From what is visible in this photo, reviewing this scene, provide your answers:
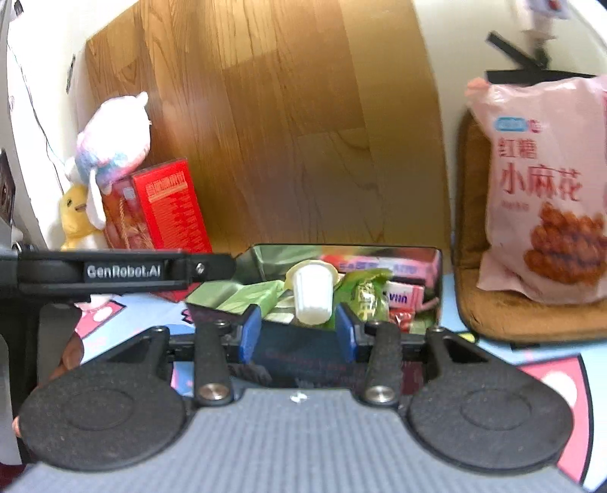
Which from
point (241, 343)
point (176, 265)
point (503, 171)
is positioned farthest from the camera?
point (503, 171)

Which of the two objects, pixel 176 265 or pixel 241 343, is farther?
pixel 176 265

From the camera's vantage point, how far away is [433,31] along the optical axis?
23.1cm

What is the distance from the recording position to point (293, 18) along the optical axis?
268 mm

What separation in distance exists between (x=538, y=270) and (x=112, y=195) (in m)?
0.57

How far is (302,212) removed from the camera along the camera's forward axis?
403 mm

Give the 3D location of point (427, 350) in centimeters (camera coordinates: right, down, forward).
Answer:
(4.2, 3.4, 7.9)

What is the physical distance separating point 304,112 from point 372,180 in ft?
0.39

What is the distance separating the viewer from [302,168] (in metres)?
0.36

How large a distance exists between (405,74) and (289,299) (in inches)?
10.57

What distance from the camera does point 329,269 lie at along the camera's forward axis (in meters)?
0.25

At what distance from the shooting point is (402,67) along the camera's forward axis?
0.820 ft

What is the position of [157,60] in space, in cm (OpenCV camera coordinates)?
(-23.8, -31.3, 36.5)

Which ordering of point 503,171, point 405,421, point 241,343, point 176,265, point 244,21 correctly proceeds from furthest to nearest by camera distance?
point 244,21
point 503,171
point 176,265
point 241,343
point 405,421

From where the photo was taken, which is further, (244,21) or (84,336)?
(84,336)

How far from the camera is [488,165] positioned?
0.869 ft

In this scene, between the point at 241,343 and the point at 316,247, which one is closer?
the point at 241,343

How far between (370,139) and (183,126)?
0.972ft

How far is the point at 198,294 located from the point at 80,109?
62.4 cm

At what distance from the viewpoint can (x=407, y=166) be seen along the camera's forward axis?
0.31m

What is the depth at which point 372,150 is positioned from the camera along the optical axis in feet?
1.04

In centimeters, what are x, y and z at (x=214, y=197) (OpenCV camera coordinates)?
(-13.3, -7.7, 44.4)

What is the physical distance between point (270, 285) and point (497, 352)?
22.6cm
